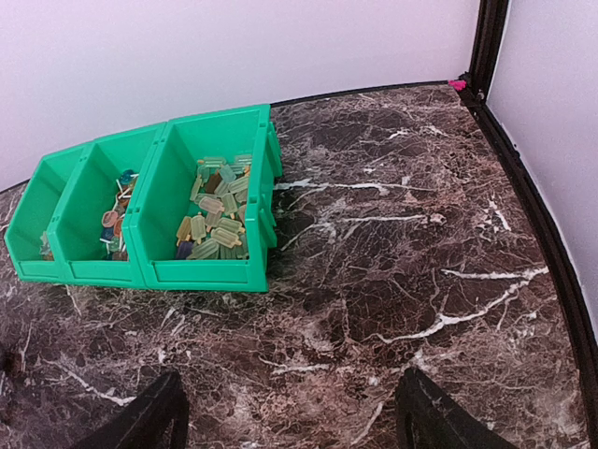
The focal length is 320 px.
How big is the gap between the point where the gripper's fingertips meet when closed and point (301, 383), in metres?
0.172

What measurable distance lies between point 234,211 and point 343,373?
0.648 ft

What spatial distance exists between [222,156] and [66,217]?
200mm

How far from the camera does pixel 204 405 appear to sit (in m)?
0.247

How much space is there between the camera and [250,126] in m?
0.333

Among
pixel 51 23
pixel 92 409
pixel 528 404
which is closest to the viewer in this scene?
pixel 528 404

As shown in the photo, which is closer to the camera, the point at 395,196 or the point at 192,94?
the point at 395,196

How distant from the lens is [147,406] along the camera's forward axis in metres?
0.068

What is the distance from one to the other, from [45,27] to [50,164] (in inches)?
8.01

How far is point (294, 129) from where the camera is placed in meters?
0.400

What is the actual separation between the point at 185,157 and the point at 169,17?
0.629ft

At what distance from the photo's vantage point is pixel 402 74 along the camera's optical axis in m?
0.428

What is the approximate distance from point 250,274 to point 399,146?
0.751ft

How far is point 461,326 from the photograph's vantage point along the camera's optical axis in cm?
24.1

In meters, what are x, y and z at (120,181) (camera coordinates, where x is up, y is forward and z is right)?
(0.059, 0.390, -0.231)

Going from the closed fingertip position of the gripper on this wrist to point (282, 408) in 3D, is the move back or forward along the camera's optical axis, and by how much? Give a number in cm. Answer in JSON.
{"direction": "forward", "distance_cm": 14.3}

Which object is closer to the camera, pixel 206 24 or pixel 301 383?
pixel 301 383

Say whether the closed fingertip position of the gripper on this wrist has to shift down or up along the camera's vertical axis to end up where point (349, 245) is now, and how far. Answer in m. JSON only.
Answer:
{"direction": "up", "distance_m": 0.033}

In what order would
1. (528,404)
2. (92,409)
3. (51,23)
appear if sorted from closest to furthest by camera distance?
(528,404) → (92,409) → (51,23)

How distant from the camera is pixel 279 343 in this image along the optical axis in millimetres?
267

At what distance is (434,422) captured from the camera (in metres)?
0.067

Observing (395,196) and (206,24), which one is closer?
(395,196)

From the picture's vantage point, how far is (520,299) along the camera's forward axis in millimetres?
238

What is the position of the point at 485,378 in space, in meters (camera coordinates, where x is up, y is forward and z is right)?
(-0.128, 0.213, 0.163)

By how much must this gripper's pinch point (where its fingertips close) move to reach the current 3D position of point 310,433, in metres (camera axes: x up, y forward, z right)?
(-0.116, 0.128, 0.016)

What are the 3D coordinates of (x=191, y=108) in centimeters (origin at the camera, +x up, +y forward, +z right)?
(18.0, 45.9, -15.4)

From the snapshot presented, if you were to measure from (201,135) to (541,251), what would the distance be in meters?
0.387
